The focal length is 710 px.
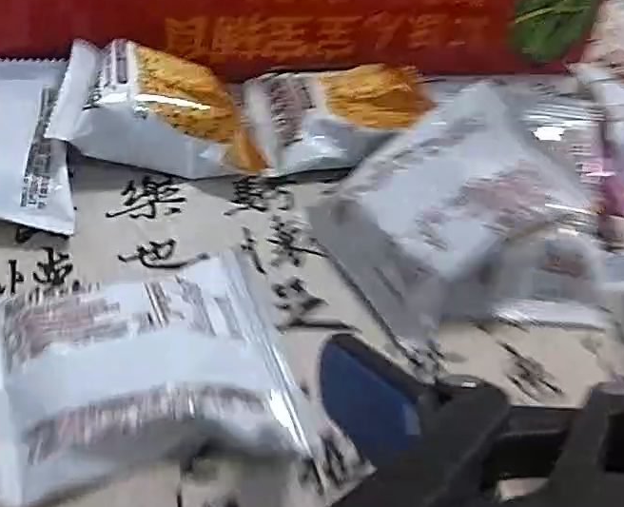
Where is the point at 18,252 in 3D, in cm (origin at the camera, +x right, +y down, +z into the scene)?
(-8.7, 0.1, 20.1)

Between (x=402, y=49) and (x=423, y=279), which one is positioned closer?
(x=423, y=279)

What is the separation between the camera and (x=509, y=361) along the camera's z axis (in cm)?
20.9

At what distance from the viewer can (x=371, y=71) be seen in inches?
10.85

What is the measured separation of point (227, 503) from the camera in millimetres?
160

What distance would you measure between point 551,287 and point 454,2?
0.462 feet

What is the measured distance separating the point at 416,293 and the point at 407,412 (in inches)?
3.76

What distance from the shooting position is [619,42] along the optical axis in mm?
415

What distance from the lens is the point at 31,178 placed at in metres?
0.207

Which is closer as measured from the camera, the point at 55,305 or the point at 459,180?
the point at 55,305

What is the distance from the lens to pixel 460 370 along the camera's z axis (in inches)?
8.02

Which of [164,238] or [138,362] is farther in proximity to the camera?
[164,238]

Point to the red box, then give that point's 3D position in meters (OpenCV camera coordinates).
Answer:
(268, 4), at (-0.015, -0.097, 0.267)

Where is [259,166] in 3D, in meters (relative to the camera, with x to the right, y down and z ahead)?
(-0.018, -0.030, 0.245)

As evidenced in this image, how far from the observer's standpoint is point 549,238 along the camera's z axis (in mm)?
219

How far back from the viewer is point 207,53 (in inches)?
10.78

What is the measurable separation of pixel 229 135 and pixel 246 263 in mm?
48

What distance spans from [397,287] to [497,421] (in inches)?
4.47
